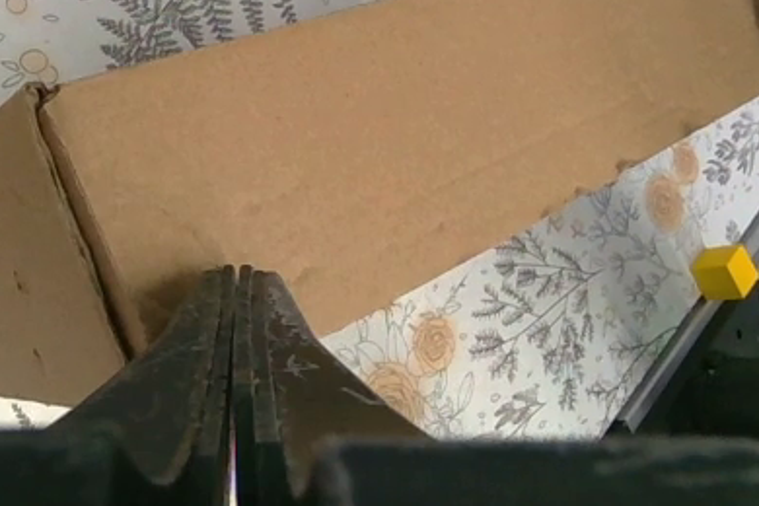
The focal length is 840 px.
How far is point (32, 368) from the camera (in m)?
0.191
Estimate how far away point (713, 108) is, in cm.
24.2
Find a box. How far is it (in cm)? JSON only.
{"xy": [335, 150], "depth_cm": 16.7}
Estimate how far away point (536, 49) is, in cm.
20.6
